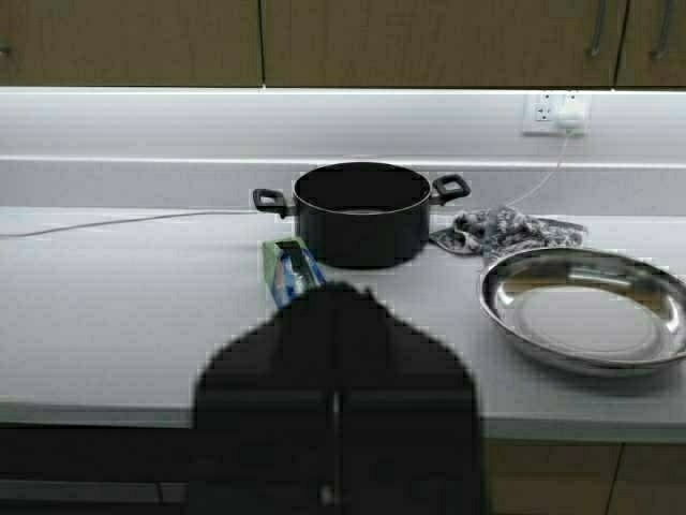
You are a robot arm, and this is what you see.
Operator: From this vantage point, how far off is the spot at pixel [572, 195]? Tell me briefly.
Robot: 123.2 centimeters, roughly.
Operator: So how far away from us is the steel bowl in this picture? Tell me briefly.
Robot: Maybe 96.9 centimeters.
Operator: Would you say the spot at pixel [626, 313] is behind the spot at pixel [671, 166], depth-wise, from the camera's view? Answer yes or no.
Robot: No
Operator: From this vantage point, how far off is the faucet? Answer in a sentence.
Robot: I can't see the faucet here.
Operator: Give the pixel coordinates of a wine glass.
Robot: I don't see any wine glass in this image.
